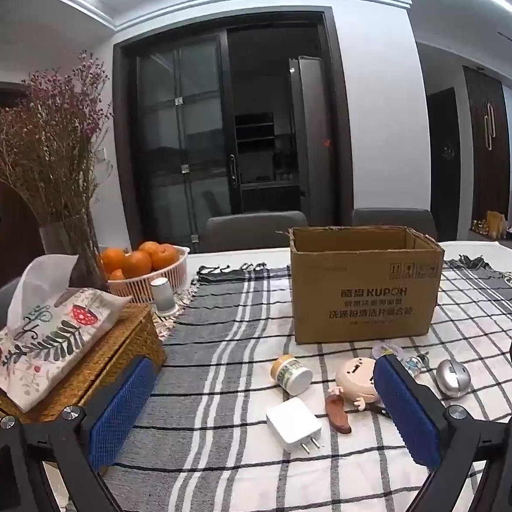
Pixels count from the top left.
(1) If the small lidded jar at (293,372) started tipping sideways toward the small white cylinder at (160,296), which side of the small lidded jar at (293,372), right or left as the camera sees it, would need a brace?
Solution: left
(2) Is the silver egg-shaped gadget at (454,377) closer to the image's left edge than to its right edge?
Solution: no
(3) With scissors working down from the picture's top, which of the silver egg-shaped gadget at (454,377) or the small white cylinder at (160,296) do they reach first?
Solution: the small white cylinder
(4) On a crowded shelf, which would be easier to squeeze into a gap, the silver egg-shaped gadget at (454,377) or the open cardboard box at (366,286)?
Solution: the silver egg-shaped gadget
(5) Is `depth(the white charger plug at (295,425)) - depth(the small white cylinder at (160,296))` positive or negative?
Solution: negative
